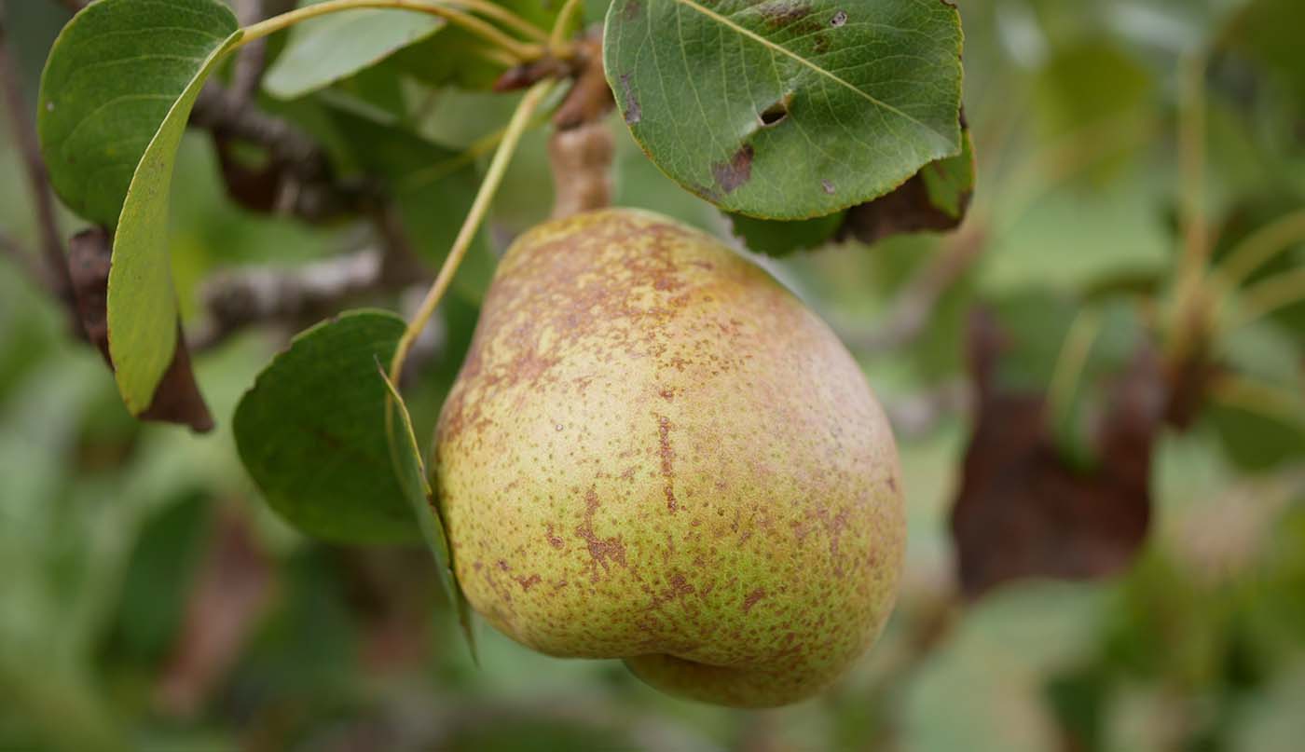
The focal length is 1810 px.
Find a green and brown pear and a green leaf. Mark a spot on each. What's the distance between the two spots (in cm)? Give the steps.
Green and brown pear: pixel (667, 468), depth ≈ 25.9 cm
Green leaf: pixel (423, 501), depth ≈ 27.5 cm
Gap across the image ≈ 3.8 cm
Depth gap = 27.5 − 25.9 = 1.6 cm
Total distance = √(gap across the image² + depth gap²) = √(3.8² + 1.6²) = 4.1 cm
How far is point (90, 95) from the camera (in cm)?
28.3
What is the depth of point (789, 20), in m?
0.270
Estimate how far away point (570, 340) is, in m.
0.274
